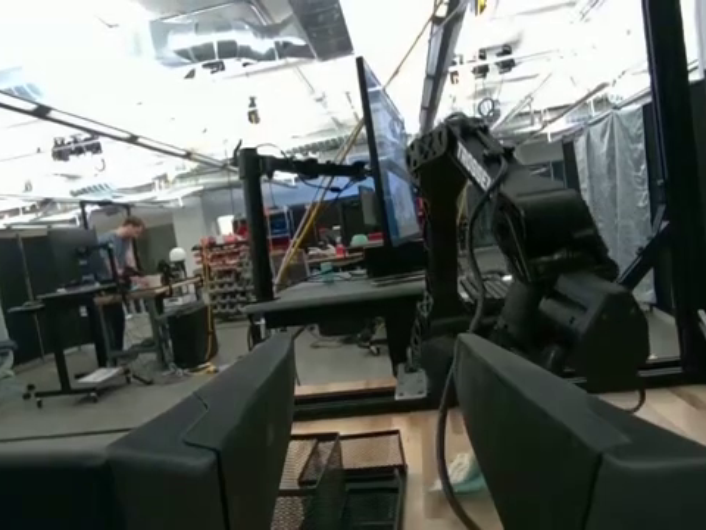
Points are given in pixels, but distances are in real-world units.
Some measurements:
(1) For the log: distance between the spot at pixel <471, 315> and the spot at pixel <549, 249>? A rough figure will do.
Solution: About 0.30 m
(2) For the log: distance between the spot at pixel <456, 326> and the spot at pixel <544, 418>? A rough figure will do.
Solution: About 0.65 m
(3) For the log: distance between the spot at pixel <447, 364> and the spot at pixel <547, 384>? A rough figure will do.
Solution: About 0.66 m
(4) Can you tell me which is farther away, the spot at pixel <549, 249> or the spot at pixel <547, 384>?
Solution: The spot at pixel <549, 249>
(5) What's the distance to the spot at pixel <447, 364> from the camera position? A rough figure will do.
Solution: About 0.72 m
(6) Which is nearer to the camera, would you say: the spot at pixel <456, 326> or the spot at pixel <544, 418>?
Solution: The spot at pixel <544, 418>
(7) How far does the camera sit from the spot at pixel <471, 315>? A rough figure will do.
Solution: About 0.70 m
